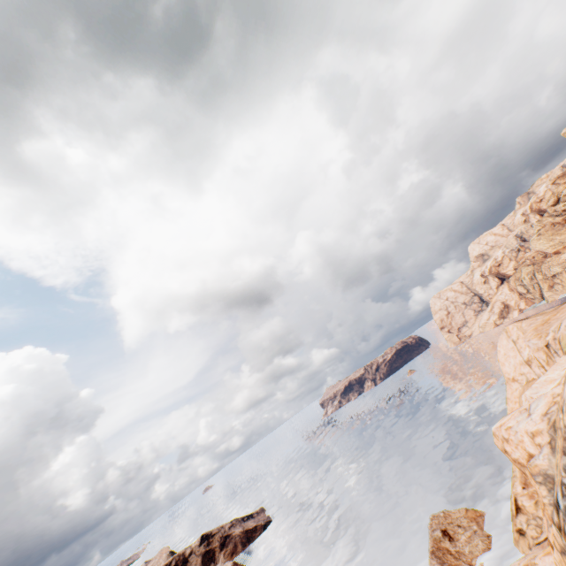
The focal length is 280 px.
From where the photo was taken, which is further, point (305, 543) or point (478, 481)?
point (305, 543)

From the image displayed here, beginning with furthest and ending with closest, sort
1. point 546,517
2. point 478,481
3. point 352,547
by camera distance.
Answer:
1. point 352,547
2. point 478,481
3. point 546,517

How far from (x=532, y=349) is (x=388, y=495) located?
5019 centimetres

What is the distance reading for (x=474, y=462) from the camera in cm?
5238

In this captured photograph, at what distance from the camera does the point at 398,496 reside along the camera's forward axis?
58094mm

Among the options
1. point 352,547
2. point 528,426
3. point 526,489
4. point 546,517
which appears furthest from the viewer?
point 352,547

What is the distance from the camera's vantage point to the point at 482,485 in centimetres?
4553

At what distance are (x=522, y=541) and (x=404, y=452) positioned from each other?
150ft

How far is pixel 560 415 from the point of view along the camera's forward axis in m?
10.5

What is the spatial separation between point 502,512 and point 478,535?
481cm

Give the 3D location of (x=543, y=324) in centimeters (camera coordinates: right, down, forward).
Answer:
(2713, 428, 2948)

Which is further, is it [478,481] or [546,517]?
[478,481]

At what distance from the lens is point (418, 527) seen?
152ft

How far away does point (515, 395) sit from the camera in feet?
120

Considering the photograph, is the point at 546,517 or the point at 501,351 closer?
the point at 546,517

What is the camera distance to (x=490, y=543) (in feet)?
116

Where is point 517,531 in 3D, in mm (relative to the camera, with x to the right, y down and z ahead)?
(27250, 28892, 32844)

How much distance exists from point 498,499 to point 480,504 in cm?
273

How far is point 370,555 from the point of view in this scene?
47.6 m

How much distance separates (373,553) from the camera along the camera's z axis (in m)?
47.6

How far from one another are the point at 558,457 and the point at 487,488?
153ft

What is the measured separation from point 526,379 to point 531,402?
25770mm

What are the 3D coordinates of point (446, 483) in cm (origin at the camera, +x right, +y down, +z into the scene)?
(3000, 3683, 5203)
